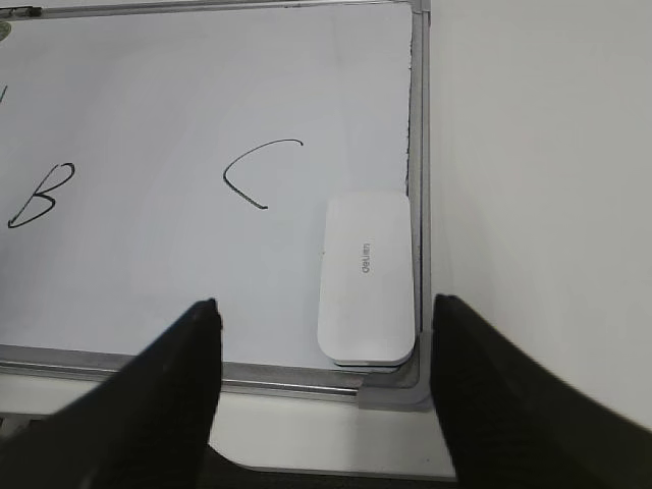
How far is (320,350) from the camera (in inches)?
13.29

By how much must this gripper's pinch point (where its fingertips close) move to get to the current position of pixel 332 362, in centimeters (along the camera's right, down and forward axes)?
(0.4, 6.5, 21.1)

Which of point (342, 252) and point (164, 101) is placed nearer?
point (342, 252)

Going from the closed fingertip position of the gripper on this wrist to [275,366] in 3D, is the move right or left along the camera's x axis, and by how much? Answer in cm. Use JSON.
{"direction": "left", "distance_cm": 3.4}

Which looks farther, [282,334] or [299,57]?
[299,57]

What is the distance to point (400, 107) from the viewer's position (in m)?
0.46

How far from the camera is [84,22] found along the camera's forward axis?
2.014 feet

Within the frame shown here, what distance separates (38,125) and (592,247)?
20.52 inches

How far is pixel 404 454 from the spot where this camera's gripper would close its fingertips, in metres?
0.22

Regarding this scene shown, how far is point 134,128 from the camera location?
0.49 metres

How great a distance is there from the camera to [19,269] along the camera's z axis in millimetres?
408

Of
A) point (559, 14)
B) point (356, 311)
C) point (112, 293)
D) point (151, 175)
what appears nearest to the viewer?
point (356, 311)

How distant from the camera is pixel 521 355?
0.09 m

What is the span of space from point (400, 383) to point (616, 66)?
14.79 inches

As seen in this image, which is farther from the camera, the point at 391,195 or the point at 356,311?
the point at 391,195

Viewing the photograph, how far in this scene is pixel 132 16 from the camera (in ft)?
2.00

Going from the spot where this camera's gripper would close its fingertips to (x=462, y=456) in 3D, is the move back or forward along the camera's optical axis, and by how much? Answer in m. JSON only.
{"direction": "back", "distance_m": 0.021}

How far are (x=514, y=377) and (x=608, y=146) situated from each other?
1.333ft

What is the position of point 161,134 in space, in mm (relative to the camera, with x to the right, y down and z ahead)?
(-160, -87, 482)

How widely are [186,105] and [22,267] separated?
209 millimetres

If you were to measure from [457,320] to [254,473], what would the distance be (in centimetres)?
25.5

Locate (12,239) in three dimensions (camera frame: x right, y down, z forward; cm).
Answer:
(-26.8, 1.2, 42.8)

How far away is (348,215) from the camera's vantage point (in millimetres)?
378

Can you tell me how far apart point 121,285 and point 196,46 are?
0.982ft

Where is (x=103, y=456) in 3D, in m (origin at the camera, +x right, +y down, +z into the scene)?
(-0.027, 0.028, 0.062)

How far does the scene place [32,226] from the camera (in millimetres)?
434

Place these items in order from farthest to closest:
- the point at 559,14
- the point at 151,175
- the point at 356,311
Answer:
1. the point at 559,14
2. the point at 151,175
3. the point at 356,311
